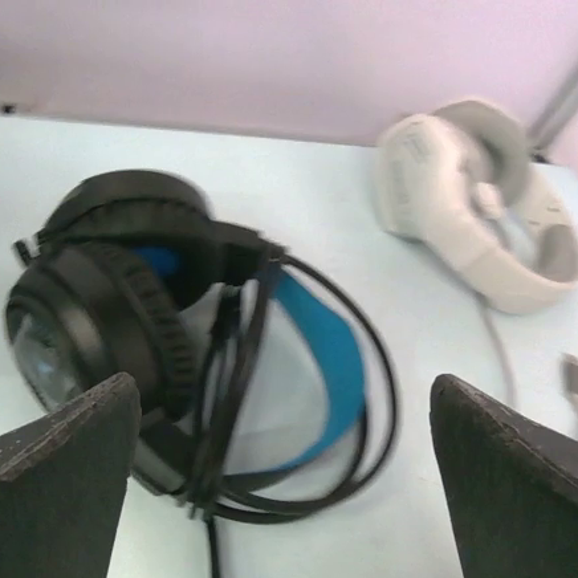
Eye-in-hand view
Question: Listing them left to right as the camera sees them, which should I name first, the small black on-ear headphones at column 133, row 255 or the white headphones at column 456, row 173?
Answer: the small black on-ear headphones

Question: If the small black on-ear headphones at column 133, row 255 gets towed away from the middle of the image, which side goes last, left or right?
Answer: right

